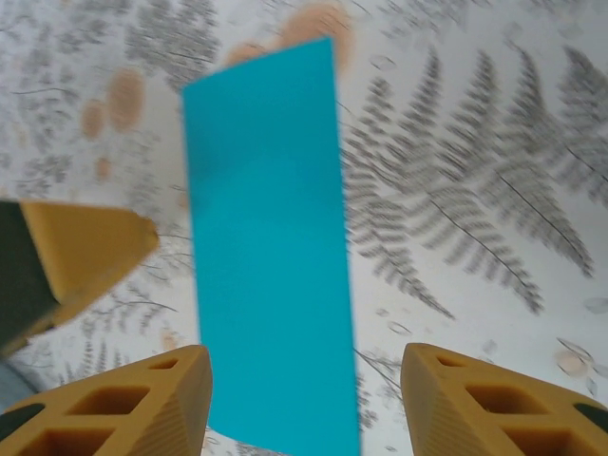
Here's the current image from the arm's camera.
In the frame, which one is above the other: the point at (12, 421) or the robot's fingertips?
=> The robot's fingertips appear above the point at (12, 421) in the frame.
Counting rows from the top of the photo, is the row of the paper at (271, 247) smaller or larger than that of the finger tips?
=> The row number is smaller for the paper at (271, 247).
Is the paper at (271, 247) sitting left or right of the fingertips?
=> The lateral correction needed for the paper at (271, 247) is to the left.
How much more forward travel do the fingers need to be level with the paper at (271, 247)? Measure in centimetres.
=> The remaining forward travel before the fingers are even with the paper at (271, 247) is 9.6 cm.
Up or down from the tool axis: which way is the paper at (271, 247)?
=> For pointing at the paper at (271, 247), the required vertical shift in the end effector's frame is down.
